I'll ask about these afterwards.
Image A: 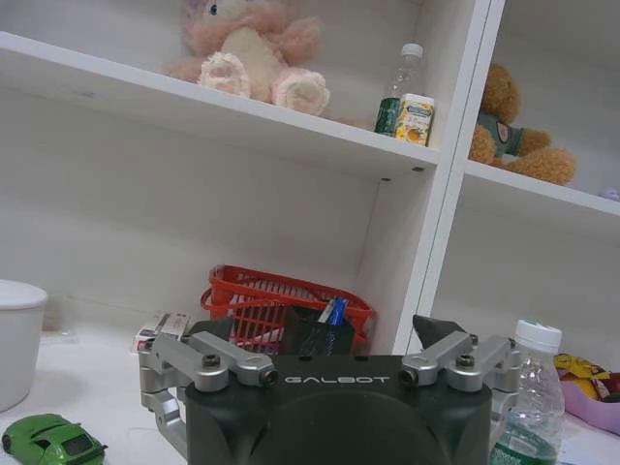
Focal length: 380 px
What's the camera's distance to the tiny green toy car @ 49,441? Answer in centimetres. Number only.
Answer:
26.6
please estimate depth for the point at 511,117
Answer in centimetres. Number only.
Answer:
65.4
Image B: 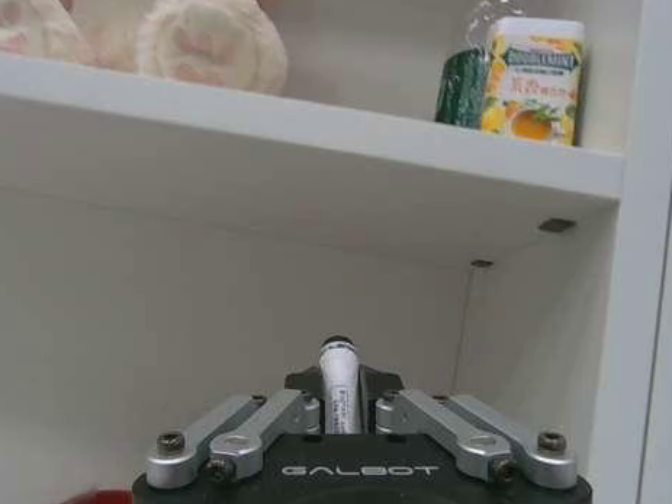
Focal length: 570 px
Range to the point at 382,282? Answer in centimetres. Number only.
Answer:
44.8
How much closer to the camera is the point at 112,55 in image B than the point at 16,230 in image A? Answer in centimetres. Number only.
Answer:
30.5
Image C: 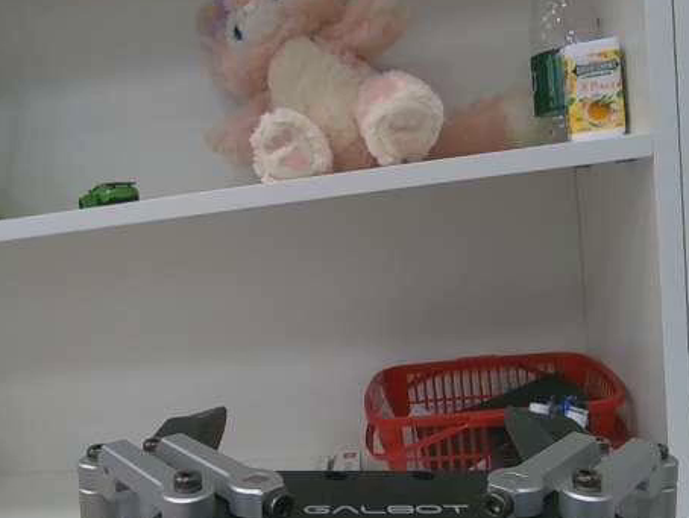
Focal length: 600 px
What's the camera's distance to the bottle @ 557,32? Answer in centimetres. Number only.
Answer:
53.9
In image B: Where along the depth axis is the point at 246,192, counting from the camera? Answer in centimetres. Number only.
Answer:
31.6
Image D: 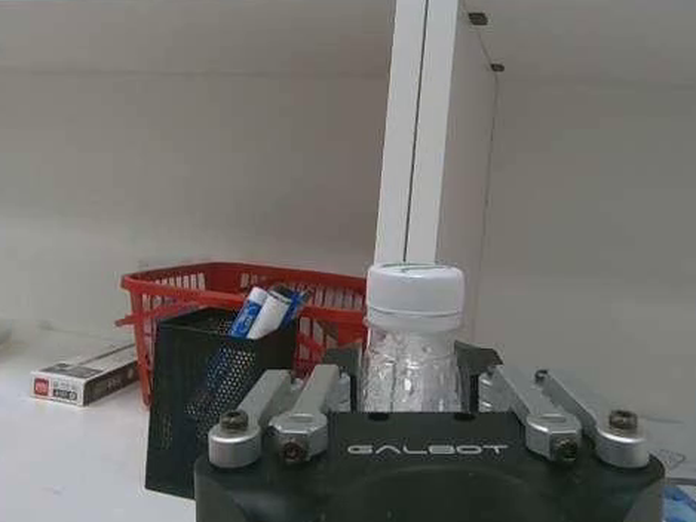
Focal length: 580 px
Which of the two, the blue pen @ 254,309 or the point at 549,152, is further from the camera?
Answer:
point at 549,152
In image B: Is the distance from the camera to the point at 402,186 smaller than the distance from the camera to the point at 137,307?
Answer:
yep
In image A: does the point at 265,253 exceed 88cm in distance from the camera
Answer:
nope
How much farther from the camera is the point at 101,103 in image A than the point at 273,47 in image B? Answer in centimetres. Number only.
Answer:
29.8
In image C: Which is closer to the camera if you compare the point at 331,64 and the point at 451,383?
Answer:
point at 331,64
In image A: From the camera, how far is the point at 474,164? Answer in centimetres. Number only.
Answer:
48.7
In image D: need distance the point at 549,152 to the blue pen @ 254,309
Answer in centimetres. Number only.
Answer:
32.1
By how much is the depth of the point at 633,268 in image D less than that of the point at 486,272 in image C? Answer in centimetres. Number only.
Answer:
18.1
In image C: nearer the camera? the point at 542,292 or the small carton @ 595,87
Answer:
small carton @ 595,87
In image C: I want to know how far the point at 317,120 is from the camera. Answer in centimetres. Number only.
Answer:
58.6
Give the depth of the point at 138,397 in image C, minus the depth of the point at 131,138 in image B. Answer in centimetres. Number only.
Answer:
53.4
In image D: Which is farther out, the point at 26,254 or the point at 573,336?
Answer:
point at 26,254
